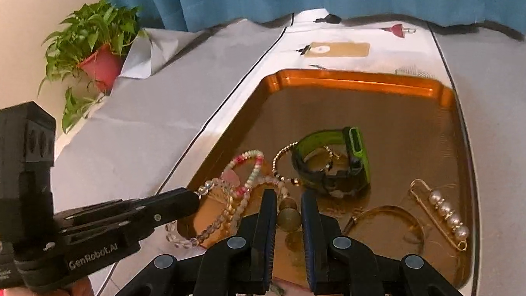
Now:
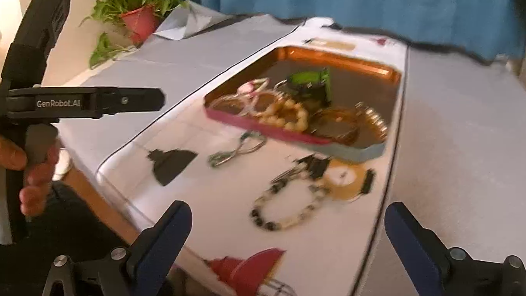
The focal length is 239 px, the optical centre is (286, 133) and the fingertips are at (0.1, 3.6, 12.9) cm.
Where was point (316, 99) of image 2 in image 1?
[348, 188]
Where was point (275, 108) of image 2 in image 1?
[285, 231]
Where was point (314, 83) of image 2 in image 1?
[341, 160]
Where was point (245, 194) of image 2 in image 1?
out of view
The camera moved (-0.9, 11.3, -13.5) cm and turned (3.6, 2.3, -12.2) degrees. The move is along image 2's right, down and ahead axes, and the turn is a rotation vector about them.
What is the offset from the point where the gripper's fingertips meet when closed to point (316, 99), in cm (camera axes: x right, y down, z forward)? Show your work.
In image 1: (348, 188)
Lens distortion: small
Without the rotation = (348, 188) rotated by (-3.6, -2.3, 12.2) degrees = (324, 214)
Parallax in y = 214 - 99 = 115 px
Pixels from centre = 214 - 133 = 81 px
Depth = (focal length * move down - pixels from centre * move ahead) / parallax = (239 * 11.3 - 81 * (-13.5)) / 115 = (2700.7 - (-1093.5)) / 115 = 3794.2 / 115 = 33.0 cm
Right of the camera = (x - centre x) * depth / focal length = (316 - 286) * 33.0 / 239 = 4.1 cm
Down from the camera = (y - centre y) * depth / focal length = (99 - 133) * 33.0 / 239 = -4.7 cm
Offset = (right, down, depth) - fingertips = (4.1, -4.7, 33.0) - (0.1, 3.6, 12.9) = (4.0, -8.3, 20.1) cm
Between the fingers? no
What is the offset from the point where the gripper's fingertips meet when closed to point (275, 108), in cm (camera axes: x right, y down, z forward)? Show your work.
In image 1: (285, 231)
Lens distortion: small
Without the rotation = (285, 231) rotated by (-3.6, -2.3, 12.2) degrees = (252, 246)
Parallax in y = 246 - 108 = 138 px
Pixels from centre = 246 - 133 = 113 px
Depth = (focal length * move down - pixels from centre * move ahead) / parallax = (239 * 11.3 - 113 * (-13.5)) / 138 = (2700.7 - (-1525.5)) / 138 = 4226.2 / 138 = 30.6 cm
Right of the camera = (x - centre x) * depth / focal length = (275 - 286) * 30.6 / 239 = -1.4 cm
Down from the camera = (y - centre y) * depth / focal length = (108 - 133) * 30.6 / 239 = -3.2 cm
Offset = (right, down, depth) - fingertips = (-1.4, -3.2, 30.6) - (0.1, 3.6, 12.9) = (-1.5, -6.8, 17.7) cm
Between the fingers? no
